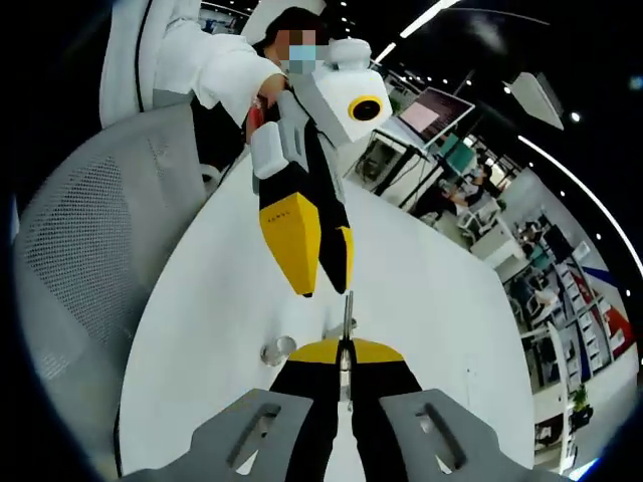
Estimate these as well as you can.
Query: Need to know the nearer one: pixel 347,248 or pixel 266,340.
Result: pixel 347,248
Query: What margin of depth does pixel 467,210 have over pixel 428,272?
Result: 167.0 centimetres
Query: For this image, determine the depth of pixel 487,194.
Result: 219.9 centimetres
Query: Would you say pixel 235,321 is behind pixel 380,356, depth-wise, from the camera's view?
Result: yes
